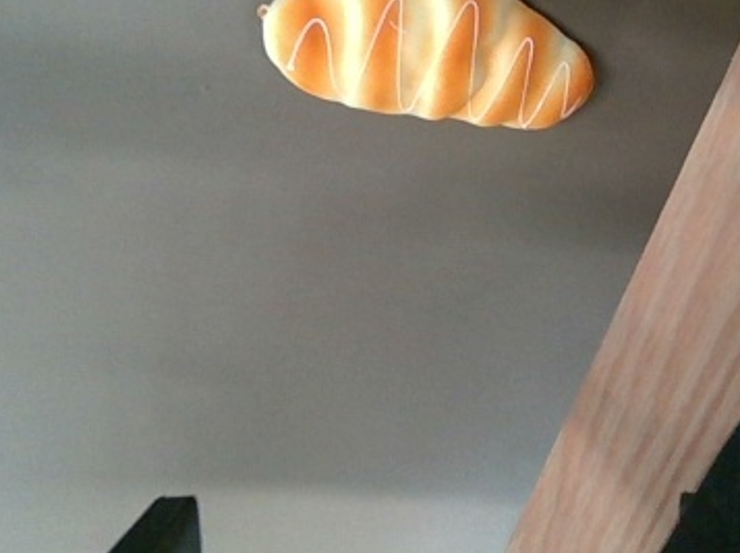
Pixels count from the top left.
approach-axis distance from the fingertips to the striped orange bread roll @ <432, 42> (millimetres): 155
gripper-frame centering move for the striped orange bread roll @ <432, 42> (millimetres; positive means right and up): -9, 91
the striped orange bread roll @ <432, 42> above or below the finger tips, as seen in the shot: above
